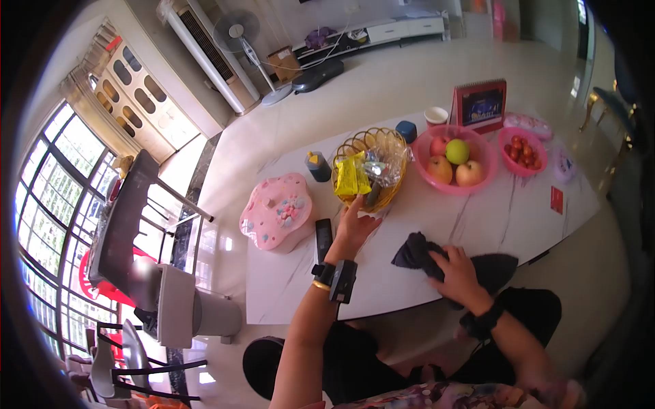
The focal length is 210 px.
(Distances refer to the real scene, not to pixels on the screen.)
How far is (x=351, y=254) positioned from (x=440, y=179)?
0.288 m

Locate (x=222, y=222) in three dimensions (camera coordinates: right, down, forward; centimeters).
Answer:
(-80.3, 12.6, 132.7)

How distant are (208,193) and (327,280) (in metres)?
1.667

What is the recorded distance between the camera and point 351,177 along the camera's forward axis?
0.494 metres

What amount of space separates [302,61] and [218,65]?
97.9 centimetres

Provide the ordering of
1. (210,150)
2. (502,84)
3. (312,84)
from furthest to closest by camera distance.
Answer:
(210,150) > (312,84) > (502,84)

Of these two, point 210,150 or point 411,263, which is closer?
point 411,263

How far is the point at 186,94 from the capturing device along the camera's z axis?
5.049ft

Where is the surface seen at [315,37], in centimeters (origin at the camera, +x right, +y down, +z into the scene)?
(-22.2, -183.3, 175.5)

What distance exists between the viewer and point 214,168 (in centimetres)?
180.1

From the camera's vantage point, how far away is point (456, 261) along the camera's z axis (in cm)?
36.0

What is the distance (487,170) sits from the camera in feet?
1.421

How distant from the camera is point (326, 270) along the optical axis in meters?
0.346

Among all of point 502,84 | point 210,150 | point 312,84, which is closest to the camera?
point 502,84

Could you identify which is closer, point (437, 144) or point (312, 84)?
point (437, 144)

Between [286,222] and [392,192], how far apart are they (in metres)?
0.263

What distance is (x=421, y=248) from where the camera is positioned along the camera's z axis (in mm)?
411

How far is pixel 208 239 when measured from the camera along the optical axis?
3.970m

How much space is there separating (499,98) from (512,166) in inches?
8.56

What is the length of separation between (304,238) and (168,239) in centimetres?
163.8

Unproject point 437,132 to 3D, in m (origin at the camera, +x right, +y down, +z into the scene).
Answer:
(0.305, -0.217, 0.552)

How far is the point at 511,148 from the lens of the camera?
0.430 m
